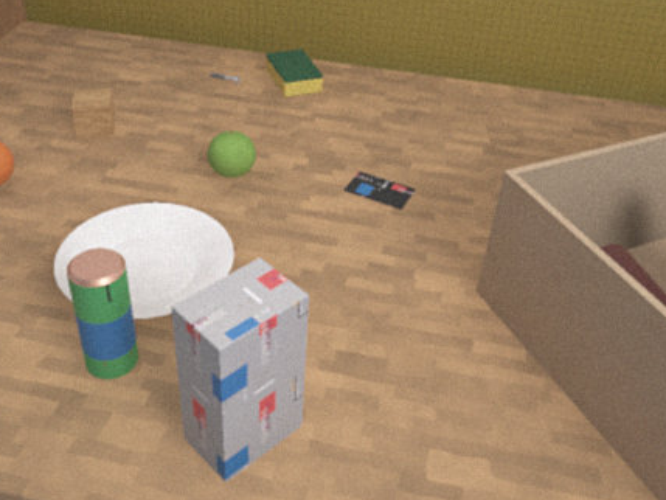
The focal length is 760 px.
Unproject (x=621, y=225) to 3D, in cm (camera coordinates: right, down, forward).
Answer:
(34.8, -2.9, 92.6)

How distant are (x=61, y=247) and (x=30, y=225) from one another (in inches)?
3.59

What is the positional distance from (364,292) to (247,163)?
259 mm

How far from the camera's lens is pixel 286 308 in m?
0.611

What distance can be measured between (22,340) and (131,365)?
129mm

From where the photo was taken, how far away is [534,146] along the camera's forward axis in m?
1.147

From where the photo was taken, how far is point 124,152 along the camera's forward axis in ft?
3.517

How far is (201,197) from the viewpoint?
100.1 cm

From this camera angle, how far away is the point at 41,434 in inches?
27.93

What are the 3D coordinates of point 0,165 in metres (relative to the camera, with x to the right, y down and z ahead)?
(-0.428, -0.109, 0.962)

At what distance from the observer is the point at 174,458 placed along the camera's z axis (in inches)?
27.51

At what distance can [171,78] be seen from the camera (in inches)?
49.18

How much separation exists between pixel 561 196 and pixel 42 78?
2.802ft

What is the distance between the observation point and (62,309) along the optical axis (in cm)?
83.1

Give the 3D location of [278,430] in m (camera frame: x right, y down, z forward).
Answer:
(-0.050, 0.165, 0.705)

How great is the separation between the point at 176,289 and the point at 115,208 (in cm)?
15.3

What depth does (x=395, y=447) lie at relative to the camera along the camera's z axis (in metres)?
0.723
